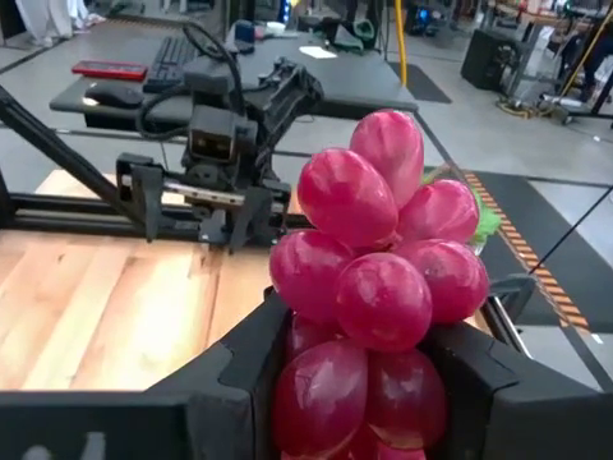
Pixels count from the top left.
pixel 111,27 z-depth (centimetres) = 440
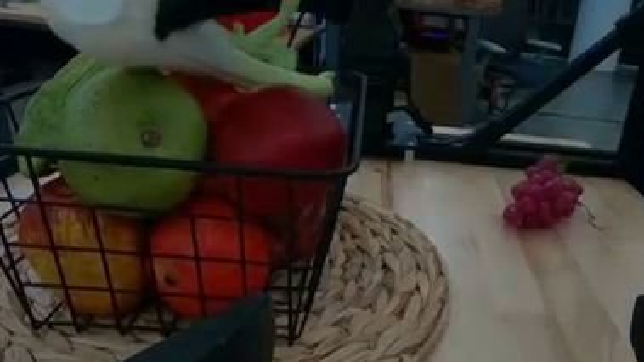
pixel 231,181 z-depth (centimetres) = 32
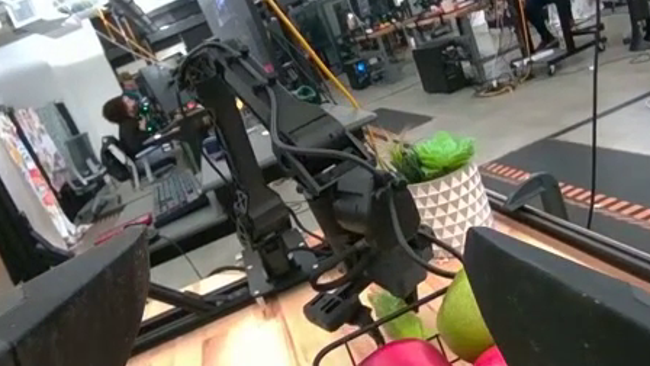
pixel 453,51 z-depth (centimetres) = 486
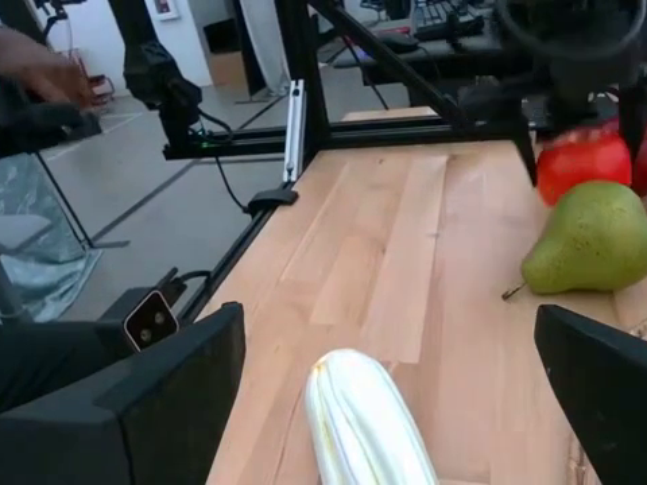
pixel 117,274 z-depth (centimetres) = 200
